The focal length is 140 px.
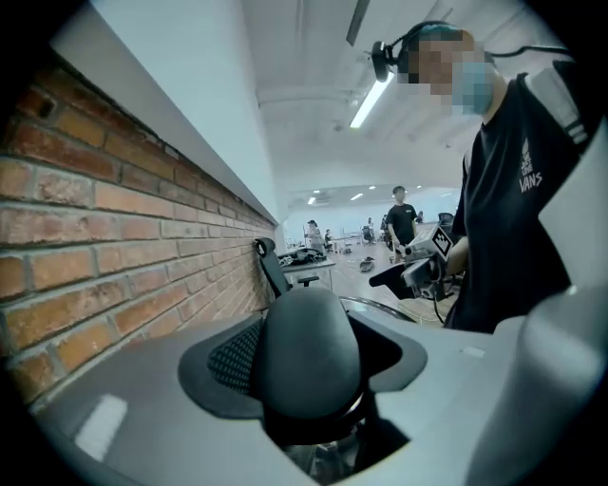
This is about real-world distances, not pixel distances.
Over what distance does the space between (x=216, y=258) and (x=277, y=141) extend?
9.450 feet

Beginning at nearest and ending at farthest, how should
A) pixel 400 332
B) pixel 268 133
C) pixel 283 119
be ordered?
pixel 400 332 < pixel 283 119 < pixel 268 133

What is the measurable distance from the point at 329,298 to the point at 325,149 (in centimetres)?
331.1

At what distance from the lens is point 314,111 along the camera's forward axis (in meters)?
1.801

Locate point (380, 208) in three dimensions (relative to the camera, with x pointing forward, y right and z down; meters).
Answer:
(4.744, 2.801, -1.269)

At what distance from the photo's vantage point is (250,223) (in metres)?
1.213

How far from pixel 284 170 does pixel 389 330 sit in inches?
125.94

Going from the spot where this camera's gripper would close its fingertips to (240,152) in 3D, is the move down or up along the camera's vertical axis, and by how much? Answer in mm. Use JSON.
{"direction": "up", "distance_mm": 507}

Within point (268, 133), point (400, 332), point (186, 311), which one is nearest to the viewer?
point (400, 332)

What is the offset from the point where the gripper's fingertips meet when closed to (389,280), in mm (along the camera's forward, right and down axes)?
(205, 203, 38)

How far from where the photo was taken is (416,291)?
0.277 m

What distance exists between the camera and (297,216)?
4.982 meters

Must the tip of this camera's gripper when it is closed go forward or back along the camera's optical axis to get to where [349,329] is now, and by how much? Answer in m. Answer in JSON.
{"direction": "back", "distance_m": 0.022}

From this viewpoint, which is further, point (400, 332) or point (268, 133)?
point (268, 133)

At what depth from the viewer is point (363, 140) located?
103.32 inches

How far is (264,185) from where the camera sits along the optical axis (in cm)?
136.9

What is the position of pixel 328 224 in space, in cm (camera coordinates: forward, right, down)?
(501.7, 89.5, -67.1)

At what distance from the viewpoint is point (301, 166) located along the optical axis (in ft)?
9.163

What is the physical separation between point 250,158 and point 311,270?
129.5cm

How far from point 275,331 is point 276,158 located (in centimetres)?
327.0

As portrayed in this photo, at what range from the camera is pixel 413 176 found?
2.872 meters

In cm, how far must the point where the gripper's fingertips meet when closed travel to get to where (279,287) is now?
111.4

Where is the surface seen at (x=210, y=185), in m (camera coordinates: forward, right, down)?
(0.563, -0.423, -0.265)

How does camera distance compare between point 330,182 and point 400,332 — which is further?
point 330,182

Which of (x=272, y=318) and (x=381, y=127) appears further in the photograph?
(x=381, y=127)

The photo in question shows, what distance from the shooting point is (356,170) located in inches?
111.66
